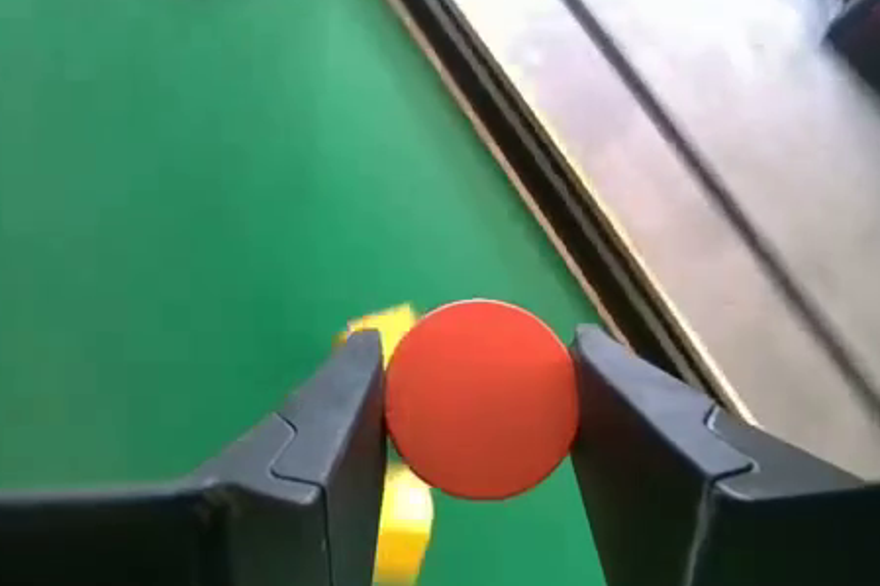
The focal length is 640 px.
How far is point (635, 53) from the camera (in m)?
1.886
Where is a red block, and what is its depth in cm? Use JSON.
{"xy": [481, 396], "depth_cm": 9.1}
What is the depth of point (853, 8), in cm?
225.8
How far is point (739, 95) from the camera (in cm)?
199.3
